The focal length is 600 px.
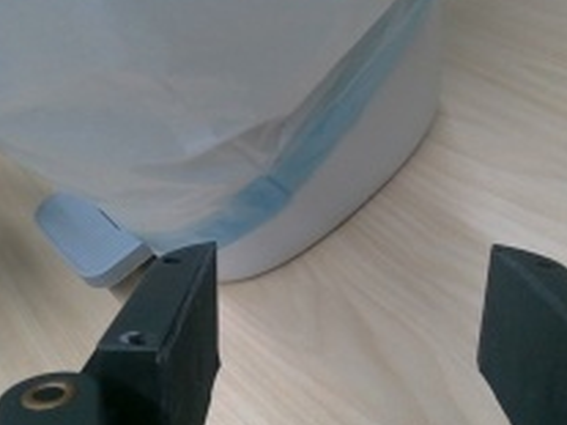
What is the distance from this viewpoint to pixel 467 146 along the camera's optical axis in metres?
0.295

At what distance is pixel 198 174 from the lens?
7.75 inches

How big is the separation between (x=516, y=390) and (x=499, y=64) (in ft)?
0.895

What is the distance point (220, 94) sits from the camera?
0.170 meters

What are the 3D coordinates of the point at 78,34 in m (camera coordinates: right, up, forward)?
(-0.049, 0.042, 0.144)

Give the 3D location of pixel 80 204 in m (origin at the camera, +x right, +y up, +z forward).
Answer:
(-0.099, 0.004, 0.292)

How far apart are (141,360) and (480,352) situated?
64 millimetres

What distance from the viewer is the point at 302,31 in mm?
166

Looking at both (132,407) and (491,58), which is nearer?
(132,407)

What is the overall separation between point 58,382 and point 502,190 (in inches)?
9.61

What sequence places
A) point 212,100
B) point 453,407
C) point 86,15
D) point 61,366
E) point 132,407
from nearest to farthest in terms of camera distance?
point 132,407 → point 86,15 → point 212,100 → point 453,407 → point 61,366

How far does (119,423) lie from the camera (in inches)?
2.83

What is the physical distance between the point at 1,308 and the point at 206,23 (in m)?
0.222

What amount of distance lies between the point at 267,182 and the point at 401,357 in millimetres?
89

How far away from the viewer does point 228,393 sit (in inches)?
9.66

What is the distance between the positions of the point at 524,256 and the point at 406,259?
0.172 meters

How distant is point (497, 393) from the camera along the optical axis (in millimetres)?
95

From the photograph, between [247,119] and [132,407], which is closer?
[132,407]

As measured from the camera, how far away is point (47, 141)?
0.178 metres

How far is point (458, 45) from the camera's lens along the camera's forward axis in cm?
34.2

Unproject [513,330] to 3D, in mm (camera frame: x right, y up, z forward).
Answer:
(35, -18, 90)

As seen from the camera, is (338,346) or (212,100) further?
(338,346)

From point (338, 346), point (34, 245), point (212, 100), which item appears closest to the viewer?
point (212, 100)
